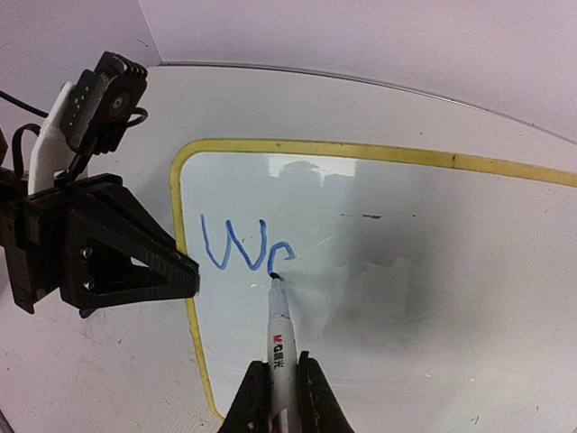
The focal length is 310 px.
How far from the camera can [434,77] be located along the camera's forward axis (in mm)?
446

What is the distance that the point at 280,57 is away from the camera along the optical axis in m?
0.57

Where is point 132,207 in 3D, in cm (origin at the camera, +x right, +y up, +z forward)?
(-8.7, 0.7, 16.9)

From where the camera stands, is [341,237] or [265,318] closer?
[341,237]

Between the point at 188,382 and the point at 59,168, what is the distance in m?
0.22

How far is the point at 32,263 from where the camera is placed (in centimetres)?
12.6

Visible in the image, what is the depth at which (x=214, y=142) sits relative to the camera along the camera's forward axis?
13.4cm

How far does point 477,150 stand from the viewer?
1.184 feet

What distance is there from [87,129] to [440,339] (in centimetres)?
20.5

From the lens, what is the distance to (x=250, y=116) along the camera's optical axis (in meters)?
0.47

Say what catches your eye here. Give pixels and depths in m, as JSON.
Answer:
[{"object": "whiteboard", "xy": [433, 271], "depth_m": 0.123}, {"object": "pen", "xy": [278, 328], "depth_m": 0.109}]

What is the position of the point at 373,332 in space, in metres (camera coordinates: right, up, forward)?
(0.045, -0.055, 0.140)

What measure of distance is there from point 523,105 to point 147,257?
1.850 feet

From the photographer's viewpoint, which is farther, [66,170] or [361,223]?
[66,170]

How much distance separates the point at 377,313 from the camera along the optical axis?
137 mm

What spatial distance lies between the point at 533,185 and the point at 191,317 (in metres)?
0.19

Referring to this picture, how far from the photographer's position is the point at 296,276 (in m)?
0.14
